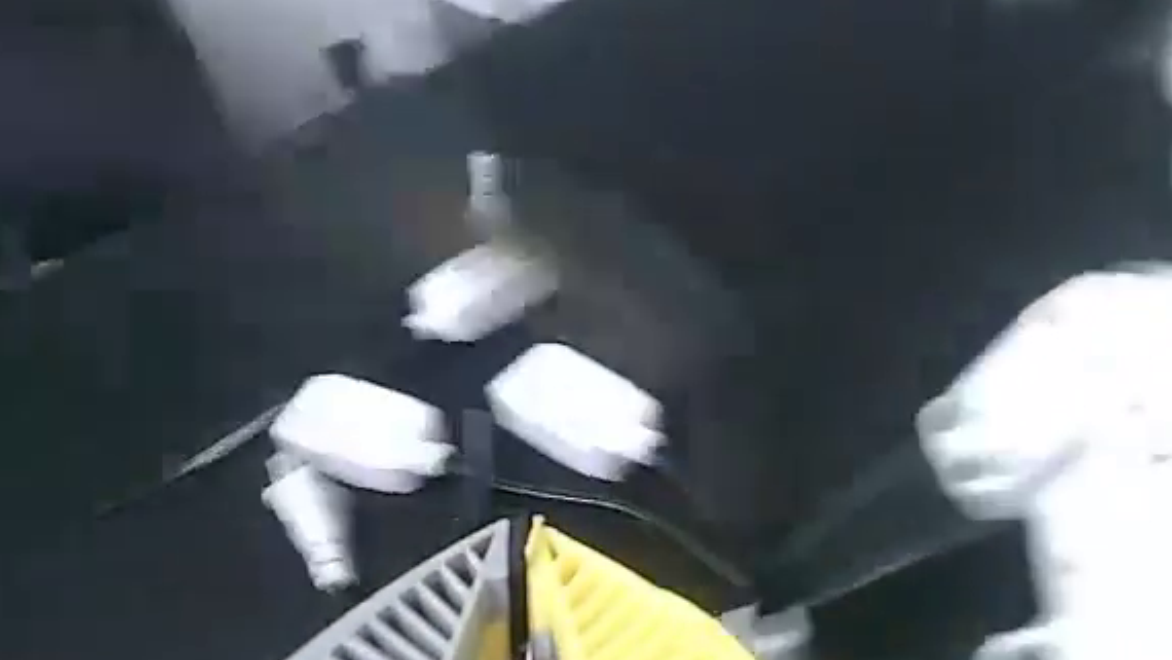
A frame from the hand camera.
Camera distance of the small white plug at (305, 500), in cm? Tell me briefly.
Along the camera's viewing axis, the small white plug at (305, 500) is 30.9 cm out.
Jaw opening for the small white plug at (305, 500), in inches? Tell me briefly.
The small white plug at (305, 500) measures 0.8 in across.
